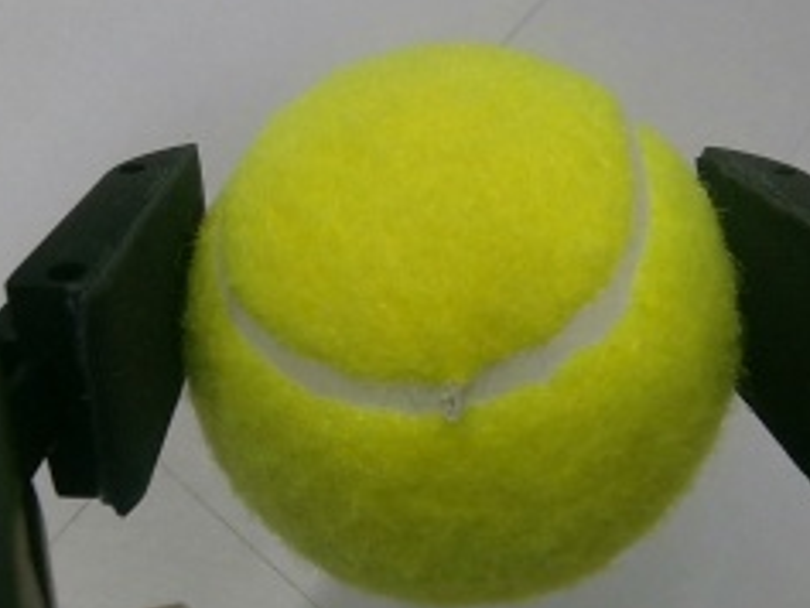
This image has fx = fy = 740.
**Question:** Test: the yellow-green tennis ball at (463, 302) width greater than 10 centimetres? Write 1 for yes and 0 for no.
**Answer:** 0

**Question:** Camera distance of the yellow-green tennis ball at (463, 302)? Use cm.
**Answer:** 7.6 centimetres

